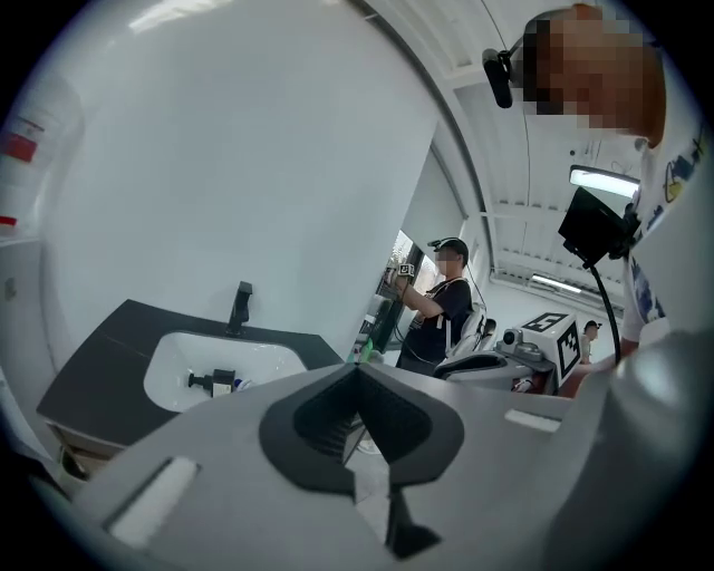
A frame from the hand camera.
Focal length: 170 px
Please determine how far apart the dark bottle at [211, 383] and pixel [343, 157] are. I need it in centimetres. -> 96.2cm
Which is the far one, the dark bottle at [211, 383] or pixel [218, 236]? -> pixel [218, 236]
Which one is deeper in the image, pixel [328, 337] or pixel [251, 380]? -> pixel [328, 337]
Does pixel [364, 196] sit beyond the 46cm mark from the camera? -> yes
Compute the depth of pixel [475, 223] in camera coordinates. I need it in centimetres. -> 203.5cm
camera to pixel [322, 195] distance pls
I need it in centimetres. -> 63.7cm
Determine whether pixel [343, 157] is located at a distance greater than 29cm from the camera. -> yes
